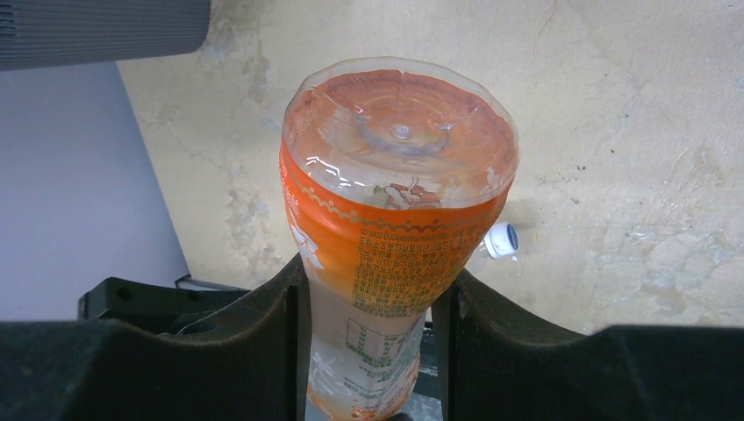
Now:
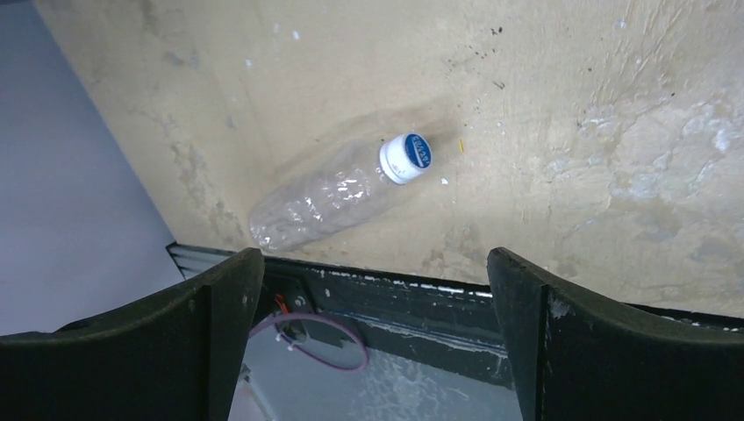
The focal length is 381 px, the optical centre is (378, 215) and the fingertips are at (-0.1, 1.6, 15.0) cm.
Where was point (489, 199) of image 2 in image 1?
[548, 275]
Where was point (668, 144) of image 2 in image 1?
[684, 255]
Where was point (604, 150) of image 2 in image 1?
[641, 253]
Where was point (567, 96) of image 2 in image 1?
[622, 216]
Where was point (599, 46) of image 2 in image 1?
[649, 191]
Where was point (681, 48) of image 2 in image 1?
[699, 202]
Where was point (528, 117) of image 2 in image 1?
[592, 224]
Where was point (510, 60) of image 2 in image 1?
[586, 187]
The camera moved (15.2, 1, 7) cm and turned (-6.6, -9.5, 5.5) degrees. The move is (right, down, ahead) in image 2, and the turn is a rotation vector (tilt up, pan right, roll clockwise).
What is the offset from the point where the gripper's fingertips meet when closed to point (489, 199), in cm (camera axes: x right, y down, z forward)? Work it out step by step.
Match in image 1: (548, 275)
Lens distortion: small
Without the rotation = (548, 275) rotated by (6.6, 9.5, -5.5) degrees = (632, 213)
Parallax in x = 632 - 489 = 143 px
Pixels from centre = 632 - 378 = 254 px
Depth = (focal length * move right - pixels from centre * move ahead) / parallax = (381 * 15.2 - 254 * 7) / 143 = (5791.2 - 1778) / 143 = 4013.2 / 143 = 28.1 cm
Right of the camera = (x - centre x) * depth / focal length = (489 - 378) * 28.1 / 381 = 8.2 cm
Down from the camera = (y - centre y) * depth / focal length = (199 - 215) * 28.1 / 381 = -1.2 cm
Offset = (right, down, depth) - fingertips = (8.2, -1.2, 28.1) - (-0.1, 1.6, 15.0) = (8.3, -2.8, 13.1) cm
Between the fingers? no
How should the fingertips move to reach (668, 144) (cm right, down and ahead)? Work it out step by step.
Match in image 1: (684, 255)
Lens distortion: small
Without the rotation = (684, 255) rotated by (6.6, 9.5, -5.5) degrees = (805, 176)
Parallax in x = 805 - 668 = 137 px
Pixels from centre = 805 - 378 = 427 px
Depth = (focal length * move right - pixels from centre * move ahead) / parallax = (381 * 15.2 - 427 * 7) / 137 = (5791.2 - 2989) / 137 = 2802.2 / 137 = 20.5 cm
Right of the camera ≈ 15.9 cm
Down from the camera ≈ -3.9 cm
Offset = (right, down, depth) - fingertips = (15.9, -3.9, 20.5) - (-0.1, 1.6, 15.0) = (16.0, -5.5, 5.5) cm
Between the fingers? no
